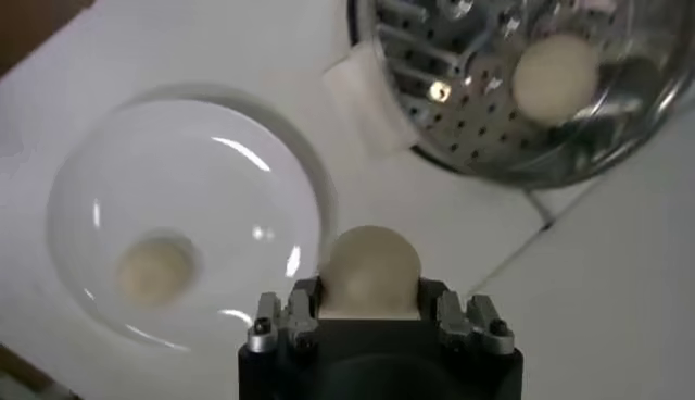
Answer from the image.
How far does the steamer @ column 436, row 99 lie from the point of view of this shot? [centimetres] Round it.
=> Approximately 33 centimetres.
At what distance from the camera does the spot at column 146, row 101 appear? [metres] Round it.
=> Around 0.41 metres.
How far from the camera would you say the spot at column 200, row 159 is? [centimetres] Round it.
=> Approximately 43 centimetres.
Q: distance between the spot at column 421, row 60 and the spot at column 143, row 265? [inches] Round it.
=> roughly 16 inches
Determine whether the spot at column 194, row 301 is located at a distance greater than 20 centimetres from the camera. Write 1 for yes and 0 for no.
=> 1
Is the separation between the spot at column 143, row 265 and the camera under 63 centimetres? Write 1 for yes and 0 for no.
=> 1
